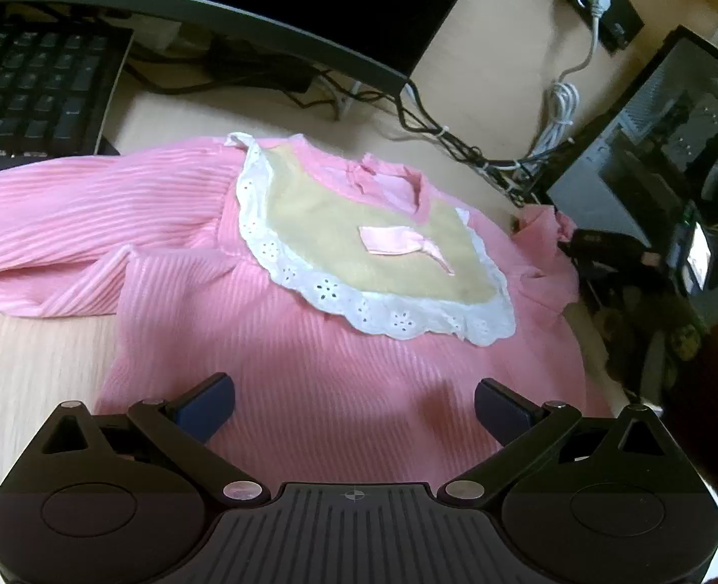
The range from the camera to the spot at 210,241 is 18.2 cm.
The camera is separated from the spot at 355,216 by 24.7 cm.
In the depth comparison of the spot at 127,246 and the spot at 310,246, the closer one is the spot at 127,246.
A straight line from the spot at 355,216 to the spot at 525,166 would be 40.8 cm long.
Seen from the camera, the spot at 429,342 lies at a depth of 20.4 cm.
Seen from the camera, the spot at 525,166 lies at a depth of 52.7 cm.
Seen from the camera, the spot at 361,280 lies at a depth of 21.0 cm.
